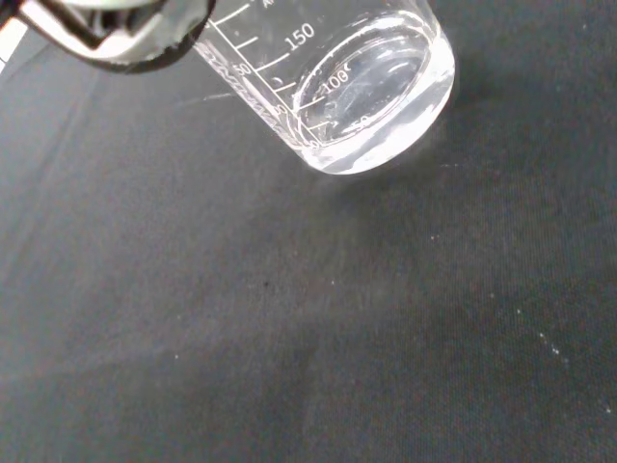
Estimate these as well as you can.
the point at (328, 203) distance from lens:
20 cm
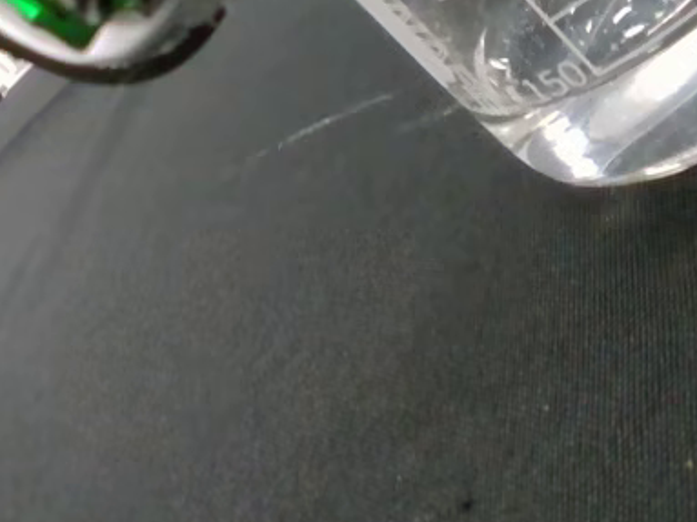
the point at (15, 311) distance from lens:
34 cm
